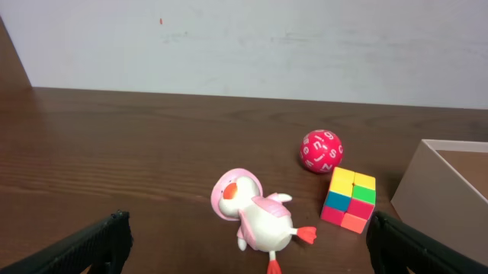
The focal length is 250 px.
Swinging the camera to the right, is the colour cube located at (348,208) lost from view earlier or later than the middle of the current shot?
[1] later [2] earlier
[1] later
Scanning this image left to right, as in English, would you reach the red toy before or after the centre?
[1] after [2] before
[1] after
